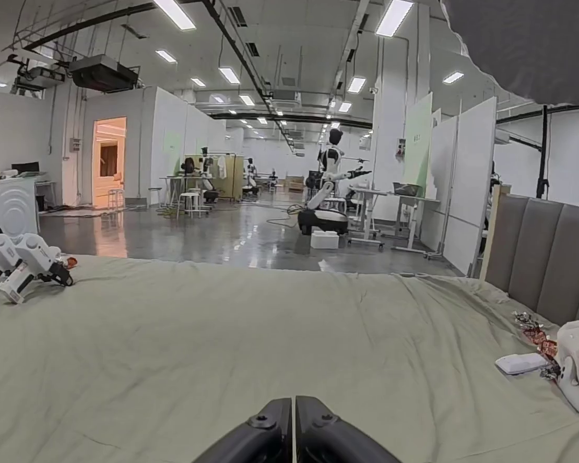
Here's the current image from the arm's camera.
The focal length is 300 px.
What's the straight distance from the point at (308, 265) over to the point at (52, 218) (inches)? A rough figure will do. roughly 221 inches
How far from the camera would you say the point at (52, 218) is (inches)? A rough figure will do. Depth: 196 inches.
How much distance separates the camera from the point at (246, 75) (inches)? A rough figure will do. Maybe 283 inches.
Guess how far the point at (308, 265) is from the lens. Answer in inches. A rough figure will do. Maybe 112 inches.
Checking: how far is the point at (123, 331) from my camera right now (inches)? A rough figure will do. Somewhere near 21 inches.
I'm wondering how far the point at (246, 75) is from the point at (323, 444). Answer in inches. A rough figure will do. Close to 328 inches.
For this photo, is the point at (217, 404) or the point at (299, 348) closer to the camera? Pretty sure it's the point at (217, 404).
